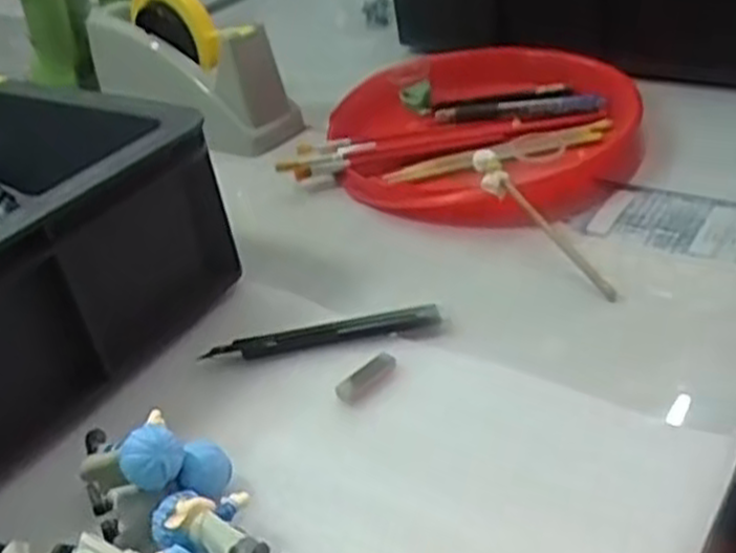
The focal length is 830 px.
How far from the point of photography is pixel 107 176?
1.509 ft

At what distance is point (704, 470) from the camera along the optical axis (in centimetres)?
37.5

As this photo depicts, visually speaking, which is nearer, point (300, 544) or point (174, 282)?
point (300, 544)

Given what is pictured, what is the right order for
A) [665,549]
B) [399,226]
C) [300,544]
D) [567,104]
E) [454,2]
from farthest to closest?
[454,2] > [567,104] > [399,226] > [300,544] > [665,549]

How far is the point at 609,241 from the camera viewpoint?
1.793 ft

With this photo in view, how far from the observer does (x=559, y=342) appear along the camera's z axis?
47.4 cm

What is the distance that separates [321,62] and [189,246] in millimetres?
680

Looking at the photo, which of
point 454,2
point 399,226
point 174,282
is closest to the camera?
point 174,282

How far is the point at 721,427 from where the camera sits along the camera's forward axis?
0.394m

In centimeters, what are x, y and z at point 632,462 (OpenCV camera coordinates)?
(12.6, 8.8, 38.9)

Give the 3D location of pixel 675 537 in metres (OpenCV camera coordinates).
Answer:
(0.131, 0.111, 0.347)

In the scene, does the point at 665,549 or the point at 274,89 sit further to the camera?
the point at 274,89

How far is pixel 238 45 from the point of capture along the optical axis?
2.326 ft

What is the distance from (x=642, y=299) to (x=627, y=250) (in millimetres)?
60

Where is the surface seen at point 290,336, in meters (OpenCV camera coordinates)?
(-0.046, 0.035, 0.498)

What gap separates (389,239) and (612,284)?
16.8cm

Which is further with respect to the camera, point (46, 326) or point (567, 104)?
point (567, 104)

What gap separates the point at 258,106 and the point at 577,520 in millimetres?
492

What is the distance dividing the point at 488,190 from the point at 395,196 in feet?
0.296

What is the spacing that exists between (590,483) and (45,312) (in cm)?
28.8

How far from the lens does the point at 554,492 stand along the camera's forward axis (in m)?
0.383

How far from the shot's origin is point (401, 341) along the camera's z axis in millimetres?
483

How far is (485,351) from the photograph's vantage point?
1.536ft
